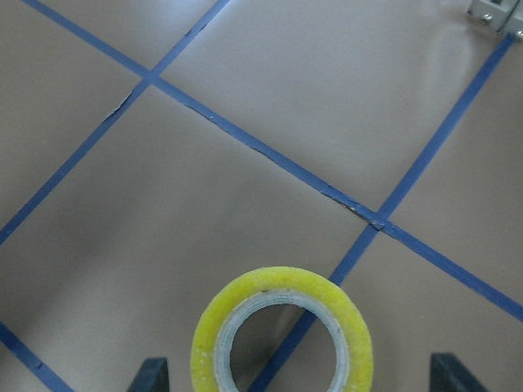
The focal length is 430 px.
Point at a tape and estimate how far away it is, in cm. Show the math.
Position in the image: (269, 286)
Edge pixels: (192, 349), (371, 349)
Size in pixels = 371 - 192 = 179 px
Real size: about 11.0 cm
Distance = focal length * real size / size in pixels = 430 * 11.0 / 179 = 26.4 cm
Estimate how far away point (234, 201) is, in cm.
34.9
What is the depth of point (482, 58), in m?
0.376
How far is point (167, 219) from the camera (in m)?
0.348
